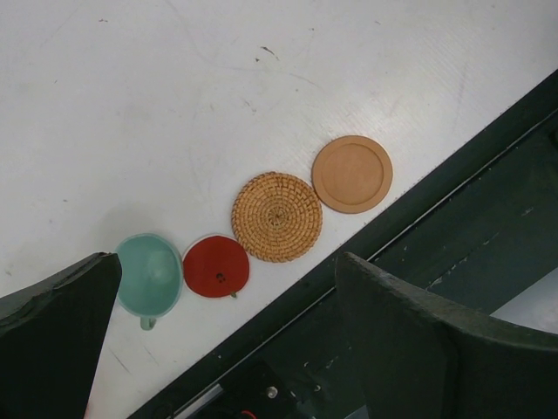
Drag the cup horizontally toward the nearest side edge of the frame. Which of its sides is at the front, left or right? Left
Sharing only one half of the picture, right or left, which half would mostly leave out the cup? Right
